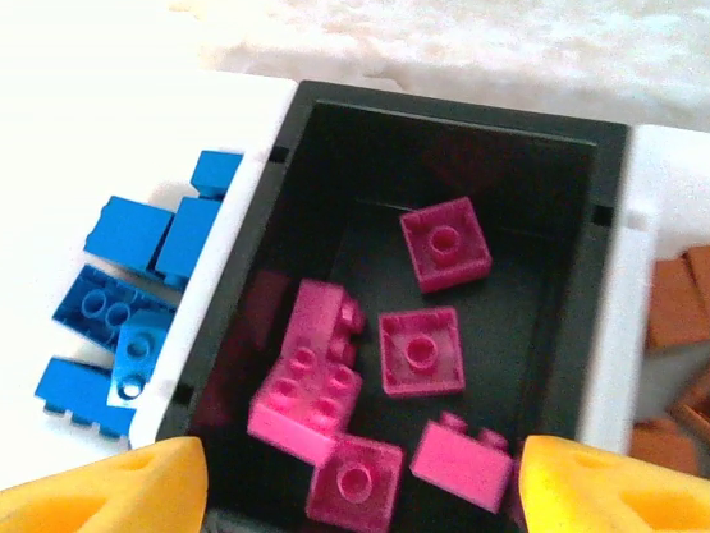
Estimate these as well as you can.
In the depth comparison of the white tray near (28, 152) and the black tray near (457, 120), the closer one is the black tray.
Of the surface at (379, 502) and the surface at (27, 491), the one farther from the camera is the surface at (379, 502).
The photo places the surface at (685, 482) at a depth of 7.0 cm.
The photo places the surface at (96, 318) at a depth of 24.4 cm.
Relative to the camera, the surface at (486, 13) sits at a depth of 28.8 cm.
By my estimate, the surface at (482, 137) is 17.8 cm from the camera.
The z-distance from the camera to the surface at (477, 519) is 19.2 cm.
The vector from the black tray near (457, 120) to the surface at (379, 502) has a length of 14.3 cm.
